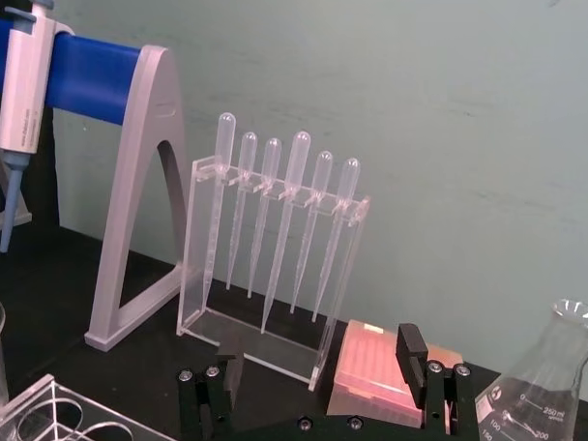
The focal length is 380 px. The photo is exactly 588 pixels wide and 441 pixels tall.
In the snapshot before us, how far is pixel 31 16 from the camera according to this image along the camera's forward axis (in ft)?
1.03

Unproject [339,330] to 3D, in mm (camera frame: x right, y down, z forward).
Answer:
(58, 139, 484)

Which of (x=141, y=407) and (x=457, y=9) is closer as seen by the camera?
(x=141, y=407)

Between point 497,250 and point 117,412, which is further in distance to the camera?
point 497,250

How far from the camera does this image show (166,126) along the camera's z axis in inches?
13.88

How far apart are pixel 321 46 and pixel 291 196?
427 millimetres

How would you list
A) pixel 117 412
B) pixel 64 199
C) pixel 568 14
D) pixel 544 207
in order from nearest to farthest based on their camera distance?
pixel 117 412 < pixel 568 14 < pixel 544 207 < pixel 64 199

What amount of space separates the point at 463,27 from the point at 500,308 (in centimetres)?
49.7

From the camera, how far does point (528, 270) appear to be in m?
0.67

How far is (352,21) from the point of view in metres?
0.62

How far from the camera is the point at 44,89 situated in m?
0.34

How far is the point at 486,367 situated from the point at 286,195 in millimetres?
661

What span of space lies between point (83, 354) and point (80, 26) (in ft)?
2.28

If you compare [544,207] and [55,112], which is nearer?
[544,207]

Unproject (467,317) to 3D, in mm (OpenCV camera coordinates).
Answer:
(335, 188, 735)

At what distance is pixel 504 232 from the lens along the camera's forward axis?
664 millimetres

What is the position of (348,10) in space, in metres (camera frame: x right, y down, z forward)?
(0.089, -0.344, 0.618)

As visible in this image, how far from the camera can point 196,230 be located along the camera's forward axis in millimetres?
358

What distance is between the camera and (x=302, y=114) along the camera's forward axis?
0.69 m

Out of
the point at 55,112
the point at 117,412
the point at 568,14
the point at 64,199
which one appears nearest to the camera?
the point at 117,412

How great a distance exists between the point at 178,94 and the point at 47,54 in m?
0.12

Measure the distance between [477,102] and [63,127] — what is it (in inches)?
32.65

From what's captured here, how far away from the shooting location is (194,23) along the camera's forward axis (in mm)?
695
